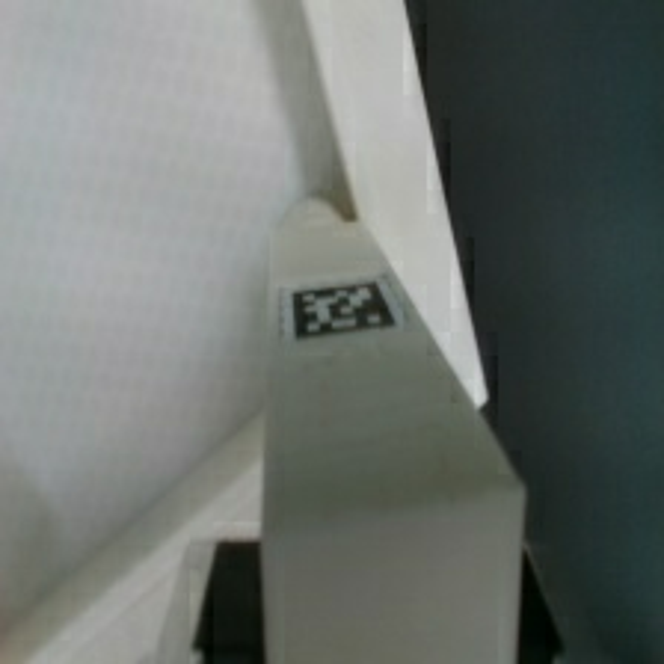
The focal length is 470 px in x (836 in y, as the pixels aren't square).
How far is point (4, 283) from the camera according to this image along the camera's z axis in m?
0.17

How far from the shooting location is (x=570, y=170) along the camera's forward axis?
18.7cm

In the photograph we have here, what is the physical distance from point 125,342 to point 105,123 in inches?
1.78

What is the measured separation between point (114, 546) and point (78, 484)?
0.02 m

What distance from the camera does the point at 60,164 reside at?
6.43 inches

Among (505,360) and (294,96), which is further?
(505,360)

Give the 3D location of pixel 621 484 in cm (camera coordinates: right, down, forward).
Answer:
(13.0, 4.1, 21.5)

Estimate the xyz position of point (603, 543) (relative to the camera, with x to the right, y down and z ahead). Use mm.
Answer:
(125, 57, 220)

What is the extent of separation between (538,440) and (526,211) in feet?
0.19

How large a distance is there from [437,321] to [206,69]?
9.5cm

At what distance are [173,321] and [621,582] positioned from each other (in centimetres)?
21.5

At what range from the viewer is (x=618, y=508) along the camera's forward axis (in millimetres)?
217

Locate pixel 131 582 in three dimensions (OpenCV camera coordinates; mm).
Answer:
(-73, 51, 167)

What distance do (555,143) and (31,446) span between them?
213 mm

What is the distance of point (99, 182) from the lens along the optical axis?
0.17 m

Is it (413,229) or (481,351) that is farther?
(481,351)

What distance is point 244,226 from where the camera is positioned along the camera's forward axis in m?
0.17

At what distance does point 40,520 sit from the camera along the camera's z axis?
184mm

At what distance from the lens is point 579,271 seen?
195 mm

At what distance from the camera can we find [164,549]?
0.17 metres

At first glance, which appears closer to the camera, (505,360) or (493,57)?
(493,57)
